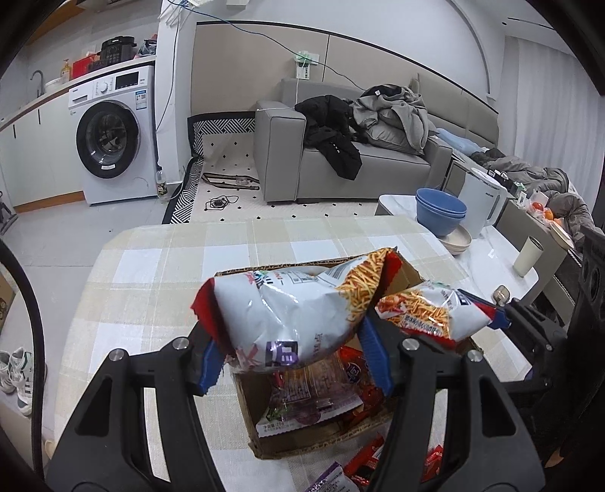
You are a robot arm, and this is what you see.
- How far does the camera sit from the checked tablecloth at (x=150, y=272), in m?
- Roughly 0.383 meters
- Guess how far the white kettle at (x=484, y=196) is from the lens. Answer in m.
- Roughly 0.748 meters
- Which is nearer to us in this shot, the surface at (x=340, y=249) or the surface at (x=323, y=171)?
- The surface at (x=340, y=249)
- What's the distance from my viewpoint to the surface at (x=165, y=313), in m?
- Roughly 0.322 meters
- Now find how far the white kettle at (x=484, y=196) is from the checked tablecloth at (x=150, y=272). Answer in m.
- Roughly 1.168 meters
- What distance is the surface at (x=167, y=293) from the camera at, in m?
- Roughly 0.353 meters
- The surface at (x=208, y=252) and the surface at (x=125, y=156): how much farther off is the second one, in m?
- Roughly 0.859 meters
